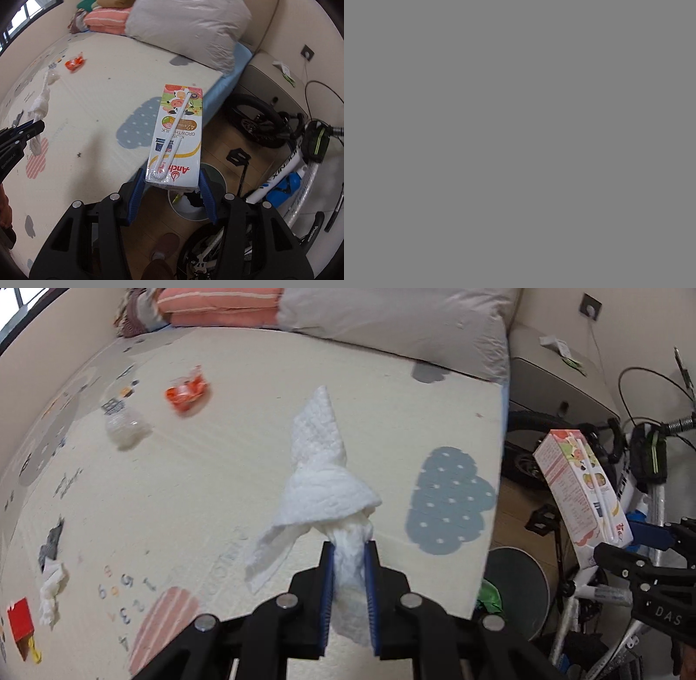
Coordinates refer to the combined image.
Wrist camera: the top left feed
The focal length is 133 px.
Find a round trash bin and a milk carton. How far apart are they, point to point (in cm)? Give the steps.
Round trash bin: at (194, 213), depth ≈ 61.3 cm
Milk carton: at (178, 134), depth ≈ 13.0 cm
Gap across the image ≈ 41.6 cm
Depth gap = 61.3 - 13.0 = 48.3 cm
Total distance = √(gap across the image² + depth gap²) = √(41.6² + 48.3²) = 63.7 cm
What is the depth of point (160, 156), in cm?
12.1
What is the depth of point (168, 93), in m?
0.148
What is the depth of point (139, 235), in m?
0.580
